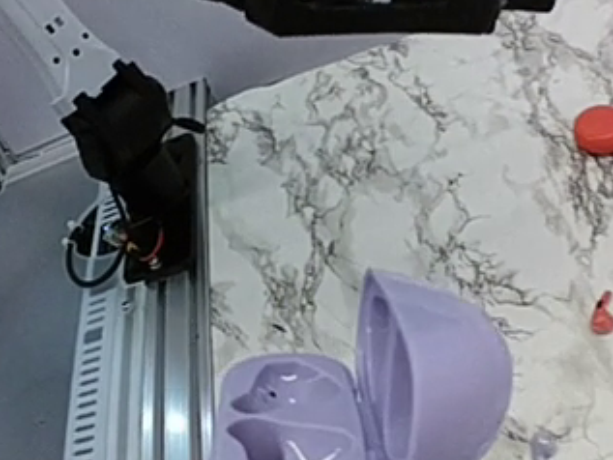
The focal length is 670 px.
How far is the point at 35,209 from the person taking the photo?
2.382ft

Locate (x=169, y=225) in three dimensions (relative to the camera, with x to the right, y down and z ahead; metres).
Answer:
(-0.126, -0.004, 0.605)

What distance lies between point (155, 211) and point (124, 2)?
275mm

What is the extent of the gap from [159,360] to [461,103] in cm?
35.4

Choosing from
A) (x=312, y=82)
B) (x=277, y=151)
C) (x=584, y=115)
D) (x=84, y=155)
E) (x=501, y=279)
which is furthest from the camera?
(x=312, y=82)

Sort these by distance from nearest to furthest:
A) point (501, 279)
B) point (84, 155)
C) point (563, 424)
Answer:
point (563, 424) → point (501, 279) → point (84, 155)

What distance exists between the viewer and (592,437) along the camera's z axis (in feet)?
1.167

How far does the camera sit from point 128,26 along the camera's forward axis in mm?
737

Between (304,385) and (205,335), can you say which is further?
(205,335)

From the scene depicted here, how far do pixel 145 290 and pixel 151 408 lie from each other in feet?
0.411

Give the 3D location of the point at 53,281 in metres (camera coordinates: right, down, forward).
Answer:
(-0.248, 0.054, 0.625)

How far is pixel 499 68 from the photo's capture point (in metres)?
0.622

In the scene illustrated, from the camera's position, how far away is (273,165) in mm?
636

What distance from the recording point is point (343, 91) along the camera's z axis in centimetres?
68.5

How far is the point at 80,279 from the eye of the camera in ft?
2.000

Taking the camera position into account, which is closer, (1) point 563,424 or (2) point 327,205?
(1) point 563,424

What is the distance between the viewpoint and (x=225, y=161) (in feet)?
2.184

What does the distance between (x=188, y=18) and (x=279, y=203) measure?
11.43 inches

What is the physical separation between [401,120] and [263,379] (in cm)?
54.5

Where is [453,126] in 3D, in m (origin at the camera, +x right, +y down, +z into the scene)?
(0.133, -0.092, 0.589)

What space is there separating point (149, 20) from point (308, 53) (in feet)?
0.638

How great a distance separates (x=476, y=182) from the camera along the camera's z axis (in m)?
0.529

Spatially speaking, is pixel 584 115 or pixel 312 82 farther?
pixel 312 82
